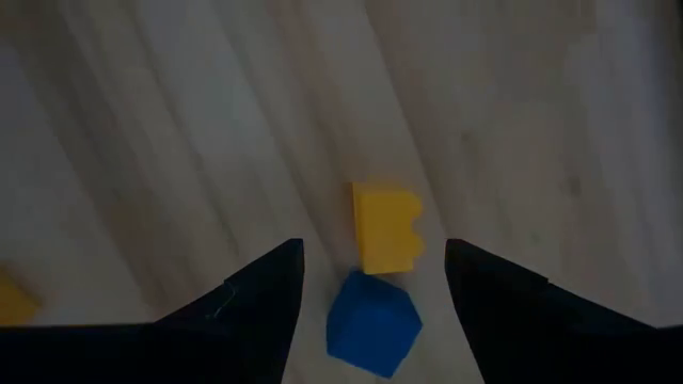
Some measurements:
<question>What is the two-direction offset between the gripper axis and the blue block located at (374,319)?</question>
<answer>It's 1 mm right and 40 mm down in the gripper's frame.</answer>
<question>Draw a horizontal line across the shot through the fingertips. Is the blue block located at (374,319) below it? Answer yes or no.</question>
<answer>Yes.</answer>
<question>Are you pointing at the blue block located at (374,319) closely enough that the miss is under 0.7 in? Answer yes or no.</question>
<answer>no</answer>
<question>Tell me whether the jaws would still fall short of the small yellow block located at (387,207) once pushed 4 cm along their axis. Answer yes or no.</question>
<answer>no</answer>
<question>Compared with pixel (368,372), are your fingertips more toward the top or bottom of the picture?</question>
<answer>The fingertips are nearer the top of the picture than pixel (368,372).</answer>
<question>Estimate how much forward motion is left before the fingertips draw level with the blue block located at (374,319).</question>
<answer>17 mm or so.</answer>
